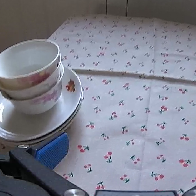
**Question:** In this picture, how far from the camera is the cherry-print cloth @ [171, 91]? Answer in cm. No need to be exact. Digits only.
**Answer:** 38

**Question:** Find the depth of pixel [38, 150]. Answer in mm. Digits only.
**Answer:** 103

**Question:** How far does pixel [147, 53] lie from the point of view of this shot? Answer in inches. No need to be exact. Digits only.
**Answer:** 19

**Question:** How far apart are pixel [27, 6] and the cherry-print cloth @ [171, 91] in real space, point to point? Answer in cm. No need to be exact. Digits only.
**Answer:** 84

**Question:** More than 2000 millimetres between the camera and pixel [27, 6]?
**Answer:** No.

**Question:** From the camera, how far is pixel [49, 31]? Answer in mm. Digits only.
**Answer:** 985

